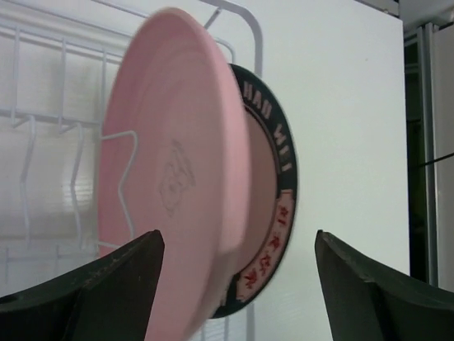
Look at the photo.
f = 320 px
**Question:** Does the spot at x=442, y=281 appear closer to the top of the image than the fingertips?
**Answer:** no

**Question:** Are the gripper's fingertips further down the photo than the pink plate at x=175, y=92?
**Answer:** yes

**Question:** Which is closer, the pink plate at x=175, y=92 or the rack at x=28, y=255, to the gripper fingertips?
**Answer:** the pink plate

